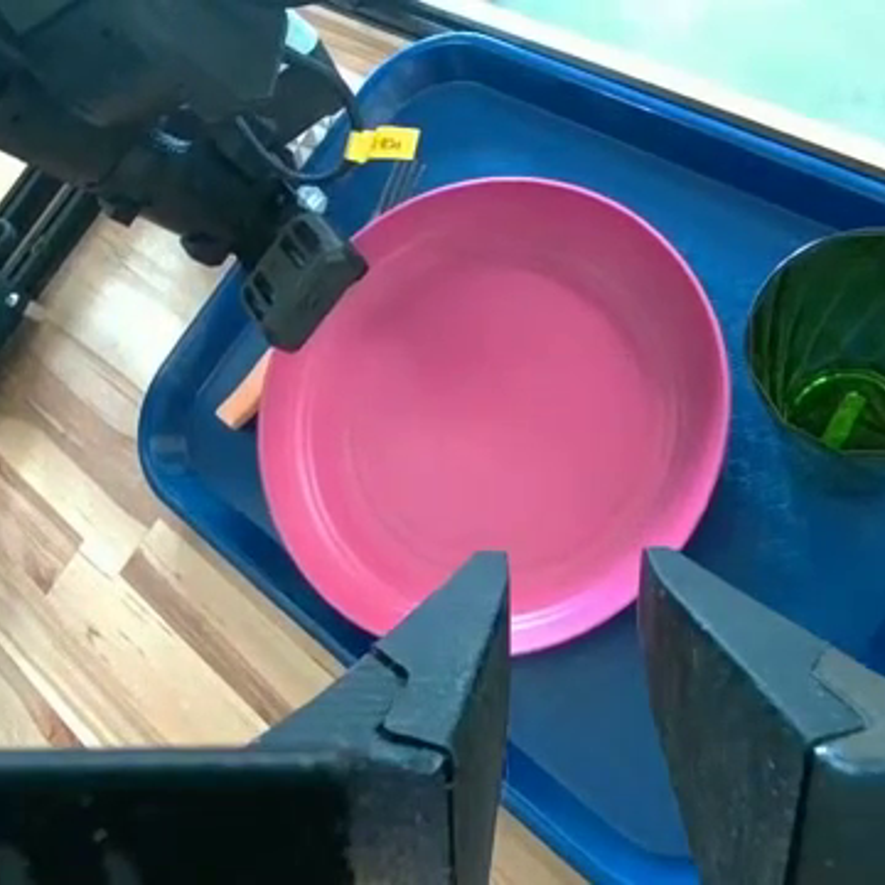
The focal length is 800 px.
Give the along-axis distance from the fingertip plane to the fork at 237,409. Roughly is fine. 37 cm
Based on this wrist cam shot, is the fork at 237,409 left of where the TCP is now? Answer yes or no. yes
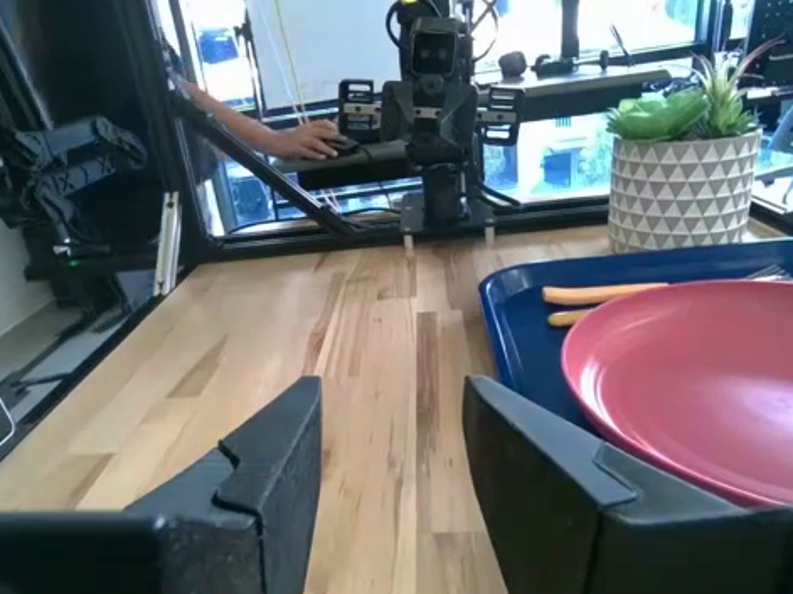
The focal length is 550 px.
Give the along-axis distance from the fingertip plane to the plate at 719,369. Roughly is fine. 24 cm
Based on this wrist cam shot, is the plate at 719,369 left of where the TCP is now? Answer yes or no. no
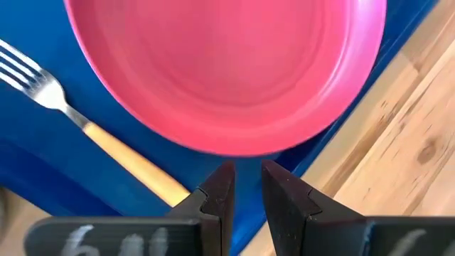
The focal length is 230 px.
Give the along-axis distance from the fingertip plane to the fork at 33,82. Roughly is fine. 9 cm
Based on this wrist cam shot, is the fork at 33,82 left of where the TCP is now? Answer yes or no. yes
